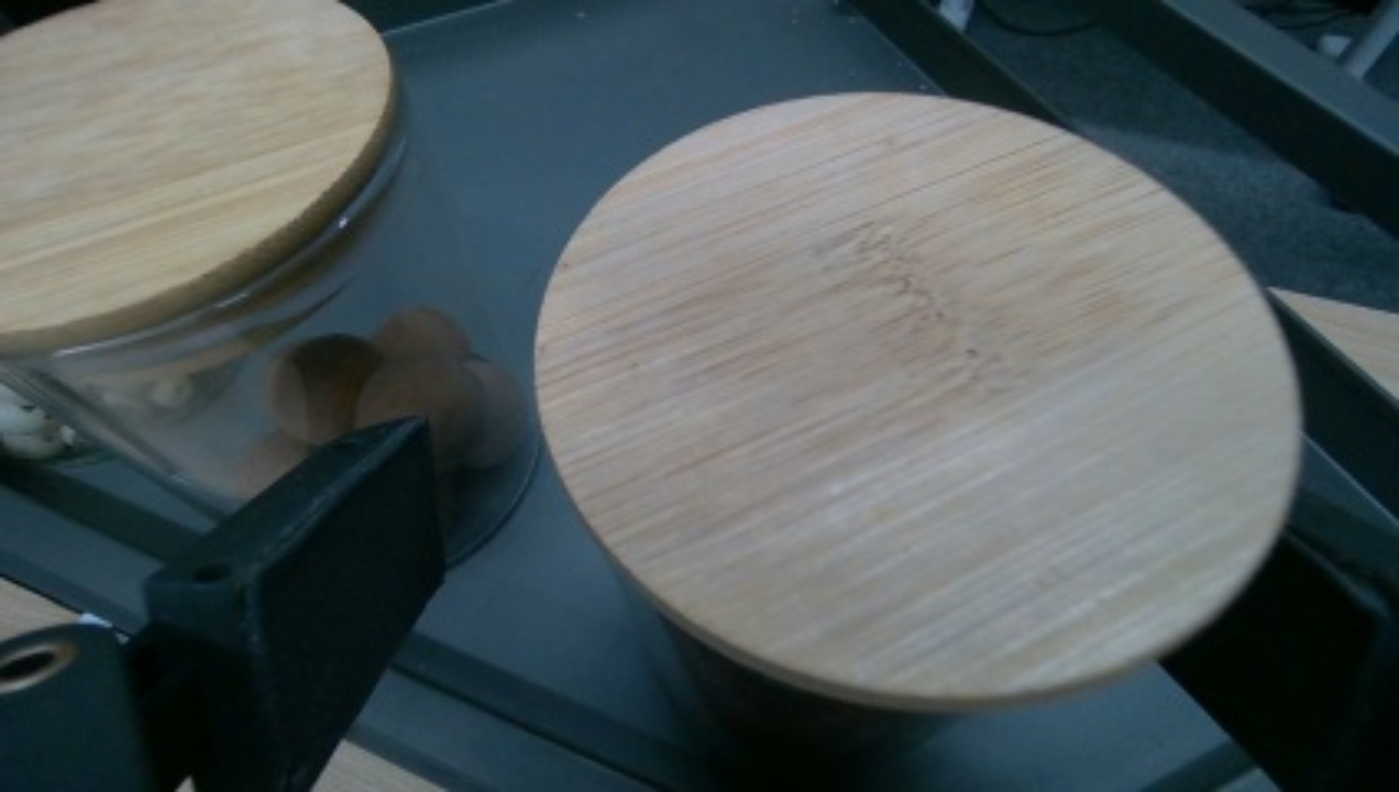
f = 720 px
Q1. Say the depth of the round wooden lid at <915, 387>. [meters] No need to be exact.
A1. 0.06

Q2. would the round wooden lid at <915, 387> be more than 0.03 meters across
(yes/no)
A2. yes

